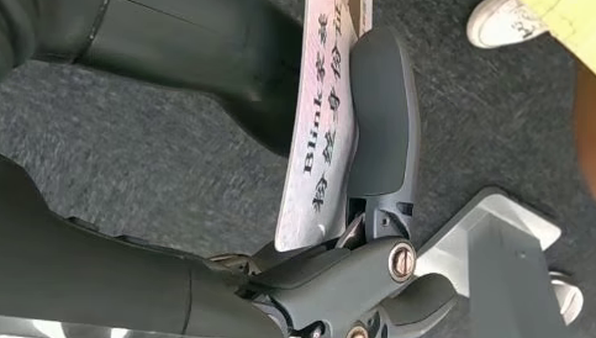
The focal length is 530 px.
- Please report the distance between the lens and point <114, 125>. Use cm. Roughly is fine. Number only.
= 107
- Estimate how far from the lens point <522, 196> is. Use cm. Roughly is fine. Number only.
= 126
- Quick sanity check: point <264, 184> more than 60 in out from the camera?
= No
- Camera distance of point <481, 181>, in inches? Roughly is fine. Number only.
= 48
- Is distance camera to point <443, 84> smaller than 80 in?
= Yes
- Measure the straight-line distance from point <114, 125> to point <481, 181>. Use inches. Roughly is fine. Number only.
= 32
